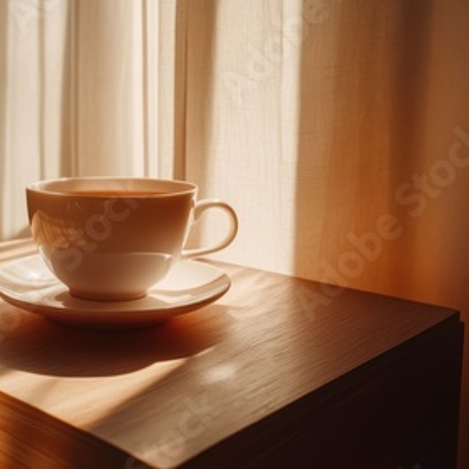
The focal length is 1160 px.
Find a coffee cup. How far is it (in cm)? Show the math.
Position in the image: (116, 231)
Endpoints: (32, 235), (237, 226)
Apparent size = sqrt((237 - 32)^2 + (235 - 226)^2) = 205 px
True size ≈ 12.2 cm
Depth = focal length * true size / apparent size = 1160 * 12.2 / 205 = 69.0 cm
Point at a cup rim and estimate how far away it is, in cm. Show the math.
Position in the image: (119, 180)
Endpoints: (27, 186), (196, 186)
Apparent size = 196 - 27 = 169 px
True size ≈ 10.7 cm
Depth = focal length * true size / apparent size = 1160 * 10.7 / 169 = 73.4 cm
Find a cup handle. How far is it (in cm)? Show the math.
Position in the image: (225, 240)
Endpoints: (201, 255), (223, 201)
Apparent size = sqrt((223 - 201)^2 + (255 - 201)^2) = 58 px
True size ≈ 3.7 cm
Depth = focal length * true size / apparent size = 1160 * 3.7 / 58 = 74.0 cm
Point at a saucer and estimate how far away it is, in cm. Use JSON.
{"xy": [108, 314], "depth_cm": 66.4}
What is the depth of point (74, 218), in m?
0.682
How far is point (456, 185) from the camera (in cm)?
79.9
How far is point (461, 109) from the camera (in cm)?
78.9
